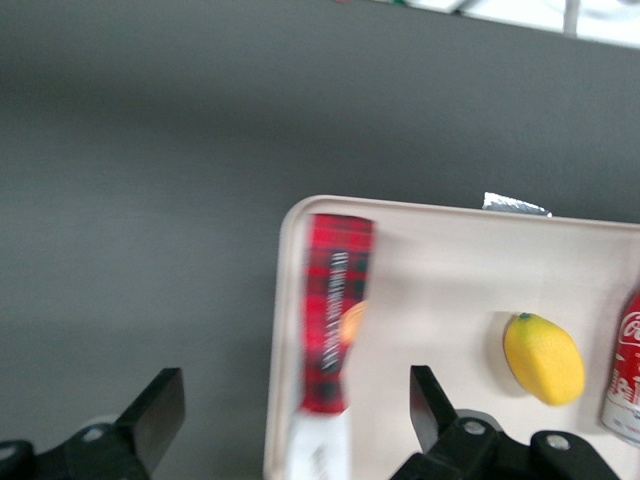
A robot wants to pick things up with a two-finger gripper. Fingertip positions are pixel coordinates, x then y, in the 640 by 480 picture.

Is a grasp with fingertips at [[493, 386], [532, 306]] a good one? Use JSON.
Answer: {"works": false, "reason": "slips"}

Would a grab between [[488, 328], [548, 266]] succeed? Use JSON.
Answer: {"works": false, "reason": "misses"}

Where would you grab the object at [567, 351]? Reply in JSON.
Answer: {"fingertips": [[519, 398], [556, 318]]}

